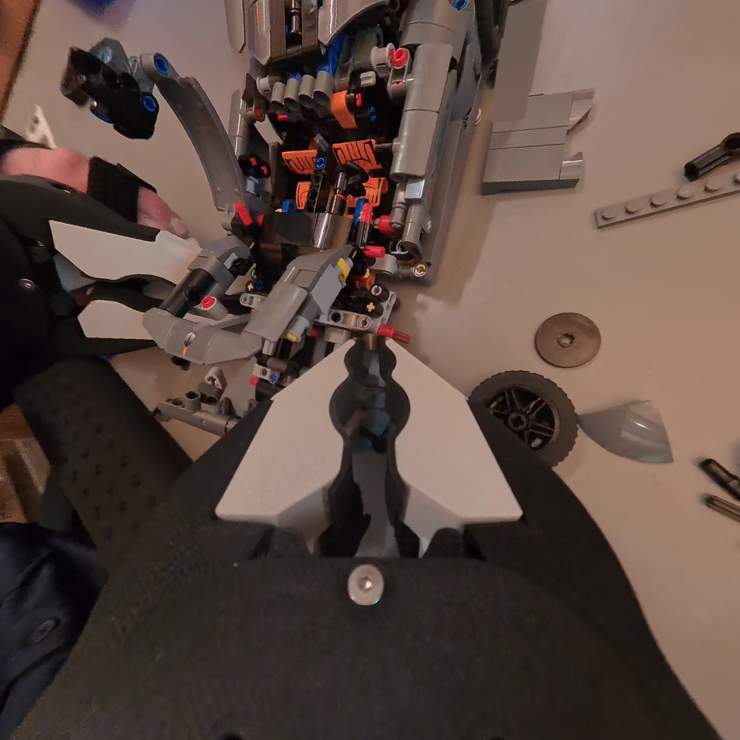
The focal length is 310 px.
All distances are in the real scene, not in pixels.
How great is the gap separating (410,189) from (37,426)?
375 millimetres

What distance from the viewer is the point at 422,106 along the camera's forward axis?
12.2cm

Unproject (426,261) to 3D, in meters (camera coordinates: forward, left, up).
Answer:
(0.152, -0.028, 0.053)

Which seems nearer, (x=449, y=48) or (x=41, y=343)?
(x=449, y=48)

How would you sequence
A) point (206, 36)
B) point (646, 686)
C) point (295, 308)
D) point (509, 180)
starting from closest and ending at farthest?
point (646, 686) < point (295, 308) < point (509, 180) < point (206, 36)

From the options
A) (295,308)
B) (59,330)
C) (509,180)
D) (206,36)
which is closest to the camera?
(295,308)

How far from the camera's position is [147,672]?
0.133 ft

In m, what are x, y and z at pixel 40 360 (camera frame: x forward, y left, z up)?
(0.294, 0.313, 0.009)

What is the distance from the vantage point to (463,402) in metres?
0.094

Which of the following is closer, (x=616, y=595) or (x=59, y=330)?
(x=616, y=595)

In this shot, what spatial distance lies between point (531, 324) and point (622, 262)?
41mm

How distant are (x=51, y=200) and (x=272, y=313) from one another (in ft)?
0.402

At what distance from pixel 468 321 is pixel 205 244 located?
212 mm

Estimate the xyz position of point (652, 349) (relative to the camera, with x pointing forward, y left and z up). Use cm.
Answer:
(12.3, -11.2, 0.8)

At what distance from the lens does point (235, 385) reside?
217mm

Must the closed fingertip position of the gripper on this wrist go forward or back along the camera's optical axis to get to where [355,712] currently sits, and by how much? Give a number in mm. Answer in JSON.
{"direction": "back", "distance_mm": 115}

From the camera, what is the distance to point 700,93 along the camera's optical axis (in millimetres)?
124

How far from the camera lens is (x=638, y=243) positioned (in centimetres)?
12.8

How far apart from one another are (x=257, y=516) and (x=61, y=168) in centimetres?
20.9

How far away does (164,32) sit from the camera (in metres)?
0.291

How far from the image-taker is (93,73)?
106 mm

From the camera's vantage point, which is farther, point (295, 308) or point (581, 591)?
point (295, 308)

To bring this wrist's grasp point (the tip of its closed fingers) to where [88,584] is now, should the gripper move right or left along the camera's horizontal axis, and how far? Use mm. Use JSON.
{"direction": "left", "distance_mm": 212}

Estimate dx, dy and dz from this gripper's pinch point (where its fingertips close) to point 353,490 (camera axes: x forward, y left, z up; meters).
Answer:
(0.018, 0.010, -0.081)

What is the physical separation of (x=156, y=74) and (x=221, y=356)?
0.117 meters

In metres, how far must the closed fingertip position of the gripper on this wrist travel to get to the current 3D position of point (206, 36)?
0.321

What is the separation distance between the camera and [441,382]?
102 millimetres
